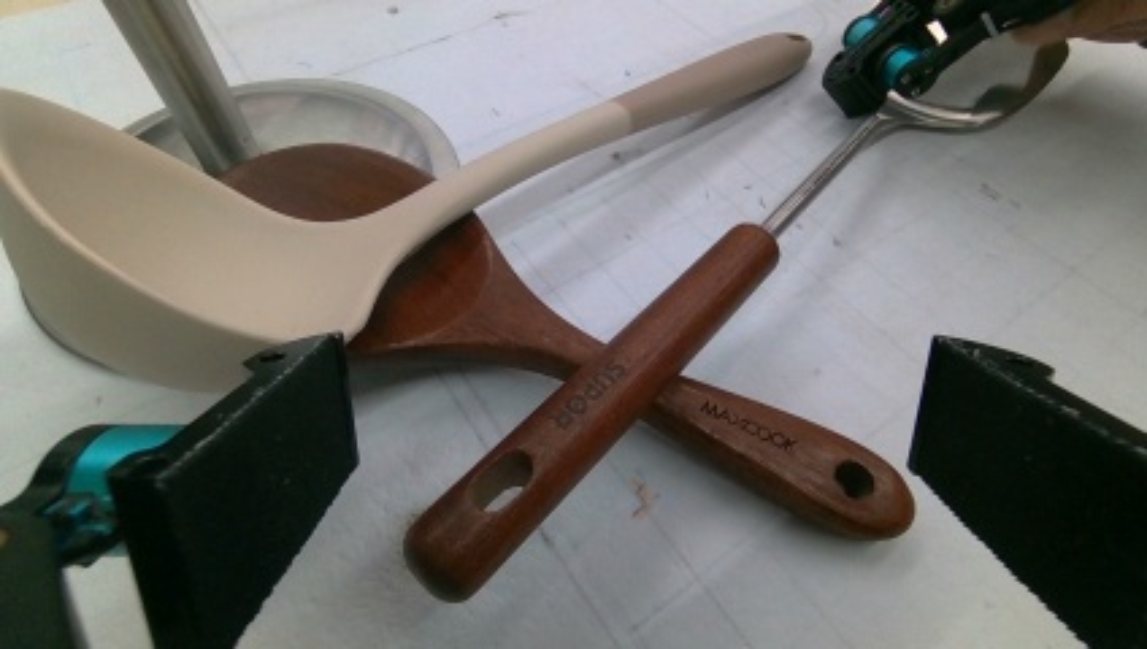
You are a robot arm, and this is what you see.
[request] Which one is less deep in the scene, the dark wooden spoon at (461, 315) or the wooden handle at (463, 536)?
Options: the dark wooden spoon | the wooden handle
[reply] the wooden handle
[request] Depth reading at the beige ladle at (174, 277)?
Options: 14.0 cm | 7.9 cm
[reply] 14.0 cm
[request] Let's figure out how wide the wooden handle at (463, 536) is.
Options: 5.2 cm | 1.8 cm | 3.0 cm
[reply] 1.8 cm
